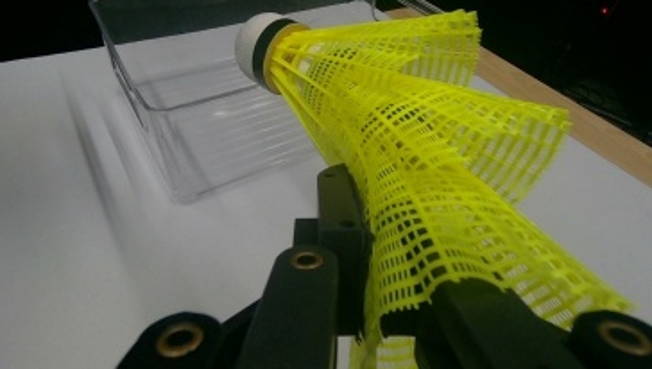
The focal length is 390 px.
Question: Along the viewing direction, how far away is the spot at pixel (49, 192)? Roughly is fine. Reply in plain English.
Answer: I'd say 25 centimeters.

Question: Range to the spot at pixel (38, 273)? Roughly is fine. Reply in plain English.
Answer: Its depth is about 22 centimeters.

Question: does the camera sit more than 14 centimeters from the spot at pixel (609, 169)
Answer: Yes

Question: How far away does the spot at pixel (97, 11) sit from the point where this was shot? Roughly is fine. Reply in plain English.
Answer: Roughly 28 centimeters from the viewpoint.

Question: The spot at pixel (471, 355) further away than the spot at pixel (181, 122)?
Answer: No

Question: Compute the depth of the spot at pixel (104, 359) in camera coordinates. Roughly is fine. Reply in plain English.
Answer: It's 19 centimeters away.

